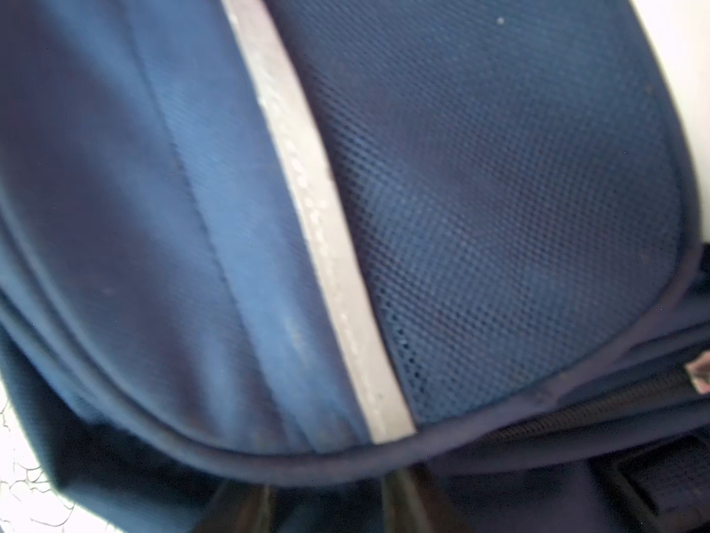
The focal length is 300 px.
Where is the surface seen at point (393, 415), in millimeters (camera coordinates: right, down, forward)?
(8, 31, 68)

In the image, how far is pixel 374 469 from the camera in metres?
0.065

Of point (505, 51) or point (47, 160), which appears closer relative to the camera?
point (47, 160)

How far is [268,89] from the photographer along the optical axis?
54 millimetres

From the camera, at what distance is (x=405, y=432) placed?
0.220ft

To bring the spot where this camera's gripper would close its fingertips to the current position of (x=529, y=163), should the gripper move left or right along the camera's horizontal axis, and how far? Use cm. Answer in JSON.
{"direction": "right", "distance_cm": 5.1}

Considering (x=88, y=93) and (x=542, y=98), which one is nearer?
(x=88, y=93)

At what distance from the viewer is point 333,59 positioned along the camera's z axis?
2.40 inches

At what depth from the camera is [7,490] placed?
0.177 meters

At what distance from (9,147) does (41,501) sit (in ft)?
0.804

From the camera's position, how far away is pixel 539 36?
0.252 ft

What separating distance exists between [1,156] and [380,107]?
0.072 metres

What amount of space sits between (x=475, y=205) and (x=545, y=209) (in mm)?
17

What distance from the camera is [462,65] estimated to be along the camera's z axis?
0.245 feet

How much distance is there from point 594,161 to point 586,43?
0.089ft

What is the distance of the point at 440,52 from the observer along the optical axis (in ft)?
0.243

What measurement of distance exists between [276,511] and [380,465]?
0.134 feet

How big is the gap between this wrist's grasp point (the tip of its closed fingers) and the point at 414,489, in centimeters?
3.7

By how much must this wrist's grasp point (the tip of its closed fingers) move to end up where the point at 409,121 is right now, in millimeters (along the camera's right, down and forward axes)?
(22, -79, -27)

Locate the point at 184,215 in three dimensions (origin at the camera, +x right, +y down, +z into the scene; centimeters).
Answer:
(-3.5, -1.0, 5.8)

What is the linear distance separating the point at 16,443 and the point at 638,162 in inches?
13.24

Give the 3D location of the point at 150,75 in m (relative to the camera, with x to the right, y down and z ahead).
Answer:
(-0.040, -0.035, 0.054)

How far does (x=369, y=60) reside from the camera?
0.219 feet
